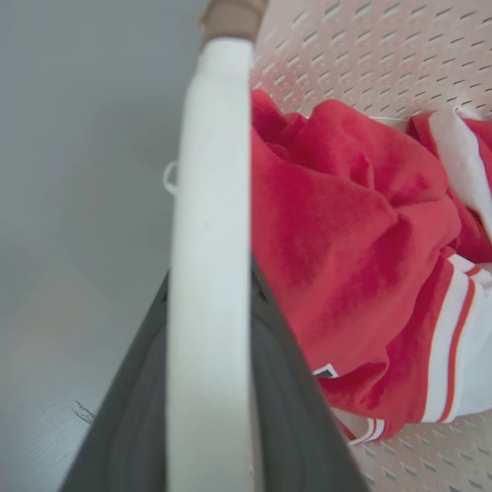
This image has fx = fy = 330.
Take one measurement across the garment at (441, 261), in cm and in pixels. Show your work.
Physical size ≈ 14.9 cm
Opposite edges: (434, 421), (448, 110)
Size in the image = √((448 − 434)² + (421 − 110)²) = 311 px
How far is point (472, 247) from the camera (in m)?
0.164
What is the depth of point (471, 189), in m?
0.156
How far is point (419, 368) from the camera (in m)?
0.140
